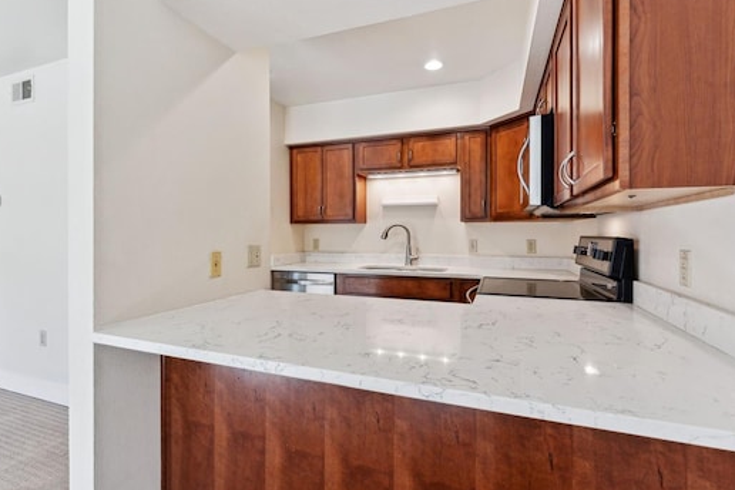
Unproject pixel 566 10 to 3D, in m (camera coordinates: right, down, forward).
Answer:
(0.74, -0.88, 1.52)

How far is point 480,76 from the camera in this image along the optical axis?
3.21 m

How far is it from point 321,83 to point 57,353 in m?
2.87

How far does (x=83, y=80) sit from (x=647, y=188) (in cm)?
154

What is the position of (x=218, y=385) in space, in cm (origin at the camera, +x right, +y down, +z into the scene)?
(-51, 47, 133)

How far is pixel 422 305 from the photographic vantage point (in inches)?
62.0

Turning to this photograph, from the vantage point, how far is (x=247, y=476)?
130cm

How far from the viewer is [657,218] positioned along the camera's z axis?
157cm

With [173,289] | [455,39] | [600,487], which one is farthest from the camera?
[455,39]

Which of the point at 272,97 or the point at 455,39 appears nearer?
the point at 455,39

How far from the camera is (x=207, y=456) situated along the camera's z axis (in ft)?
4.46

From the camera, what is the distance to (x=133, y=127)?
1.28 m

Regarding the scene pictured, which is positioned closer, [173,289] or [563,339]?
[563,339]

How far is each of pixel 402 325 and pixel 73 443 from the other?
3.62 ft

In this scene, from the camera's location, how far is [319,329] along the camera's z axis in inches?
47.3

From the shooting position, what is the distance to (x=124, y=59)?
1.24m

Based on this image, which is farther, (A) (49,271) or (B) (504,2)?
(A) (49,271)

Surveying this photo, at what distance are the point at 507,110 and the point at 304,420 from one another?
2646 millimetres

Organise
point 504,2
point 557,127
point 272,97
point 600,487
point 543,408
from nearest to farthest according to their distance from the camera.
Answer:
point 543,408, point 600,487, point 557,127, point 504,2, point 272,97

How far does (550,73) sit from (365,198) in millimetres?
2210

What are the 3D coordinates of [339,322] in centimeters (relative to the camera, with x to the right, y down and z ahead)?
(-9, 25, 130)

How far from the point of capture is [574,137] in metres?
1.39

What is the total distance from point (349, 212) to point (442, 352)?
9.32 ft
